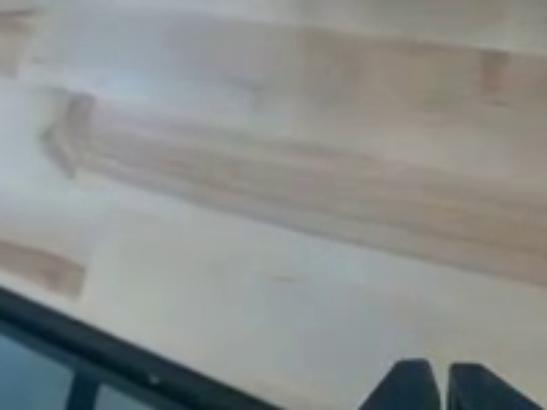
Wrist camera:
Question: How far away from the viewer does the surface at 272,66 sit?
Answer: 35.6 cm

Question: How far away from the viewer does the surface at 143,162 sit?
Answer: 39.0 cm

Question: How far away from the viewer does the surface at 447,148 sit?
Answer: 30.1 cm

